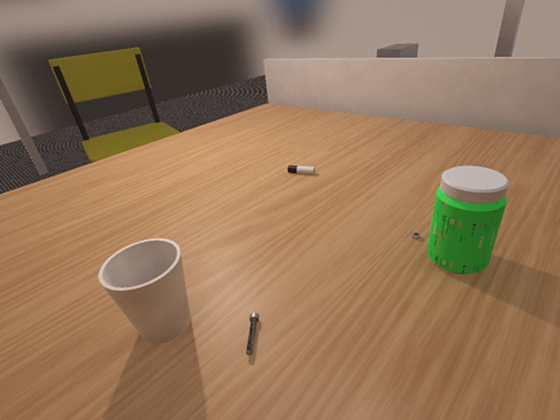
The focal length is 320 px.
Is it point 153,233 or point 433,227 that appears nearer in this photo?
point 433,227

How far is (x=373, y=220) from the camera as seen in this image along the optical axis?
1.462 ft

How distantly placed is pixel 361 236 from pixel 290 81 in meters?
0.77

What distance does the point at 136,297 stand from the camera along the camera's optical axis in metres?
0.26

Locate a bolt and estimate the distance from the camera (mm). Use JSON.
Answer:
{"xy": [252, 332], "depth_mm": 298}

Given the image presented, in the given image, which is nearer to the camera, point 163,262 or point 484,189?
point 484,189

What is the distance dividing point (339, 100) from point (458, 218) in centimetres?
71.4

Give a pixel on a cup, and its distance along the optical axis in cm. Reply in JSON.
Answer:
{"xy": [155, 297], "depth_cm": 27.2}

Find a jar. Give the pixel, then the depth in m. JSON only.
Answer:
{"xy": [466, 218], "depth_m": 0.305}

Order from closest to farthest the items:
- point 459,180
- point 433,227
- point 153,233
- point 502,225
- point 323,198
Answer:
1. point 459,180
2. point 433,227
3. point 502,225
4. point 153,233
5. point 323,198

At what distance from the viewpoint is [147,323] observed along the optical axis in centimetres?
28.6

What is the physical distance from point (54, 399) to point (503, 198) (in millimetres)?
435

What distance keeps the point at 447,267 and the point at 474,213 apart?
71 mm

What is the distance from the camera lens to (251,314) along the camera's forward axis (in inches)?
12.39

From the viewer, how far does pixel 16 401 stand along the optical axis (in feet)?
0.89

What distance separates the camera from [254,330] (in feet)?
0.99

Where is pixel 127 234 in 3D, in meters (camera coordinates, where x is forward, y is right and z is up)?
(0.482, -0.227, -0.036)

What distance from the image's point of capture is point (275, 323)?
0.31 m

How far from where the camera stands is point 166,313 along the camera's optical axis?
0.29 meters

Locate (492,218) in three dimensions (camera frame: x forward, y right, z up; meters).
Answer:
(0.301, 0.197, -0.008)
